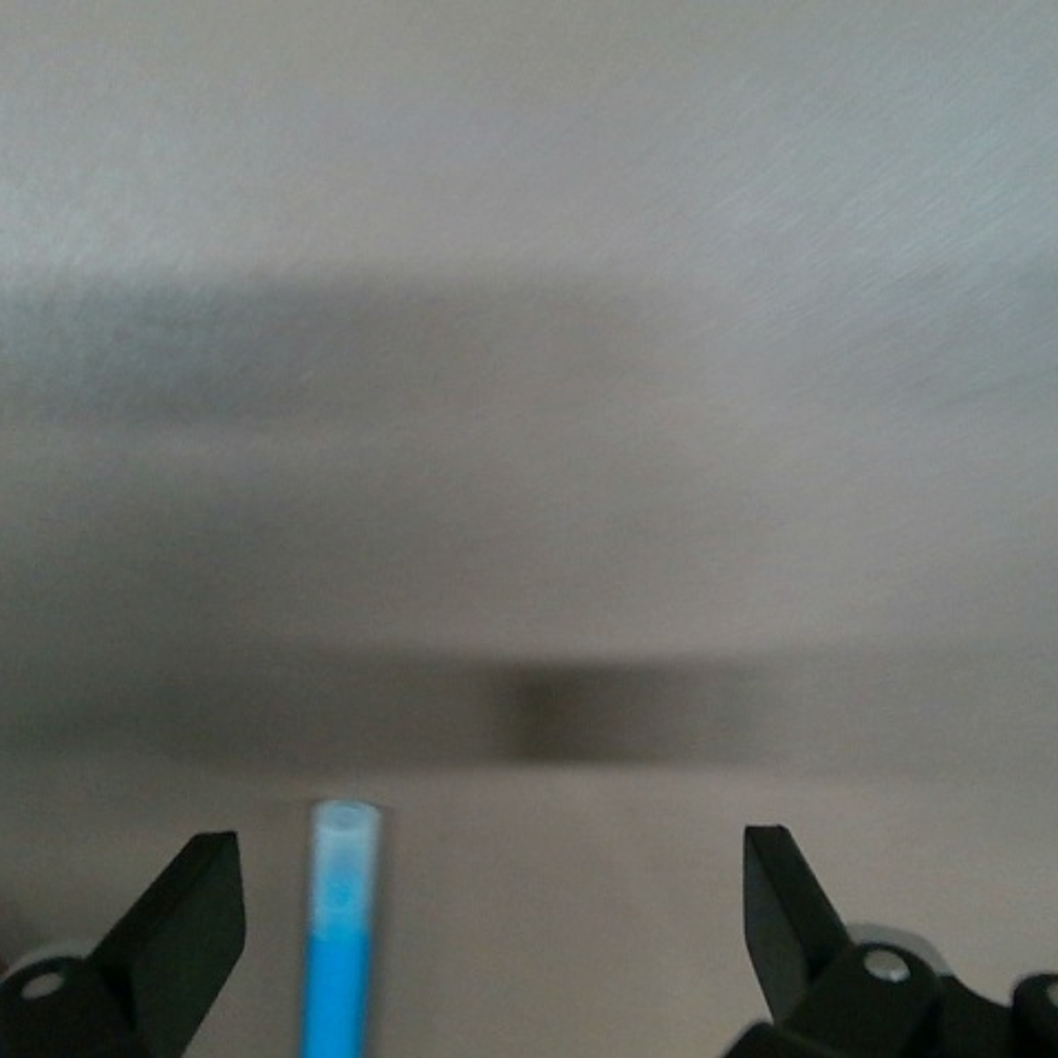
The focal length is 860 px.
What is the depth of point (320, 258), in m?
0.186
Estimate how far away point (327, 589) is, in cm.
20.8
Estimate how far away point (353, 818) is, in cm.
22.4
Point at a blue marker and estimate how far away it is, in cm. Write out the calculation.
Pixel: (347, 825)
Edge pixels: (309, 928), (371, 931)
Size in pixels = sqrt((371 - 309)^2 + (931 - 928)^2) = 62 px
Actual size: about 1.6 cm
Distance from the camera = focal length * actual size / size in pixels = 860 * 1.6 / 62 = 22.2 cm
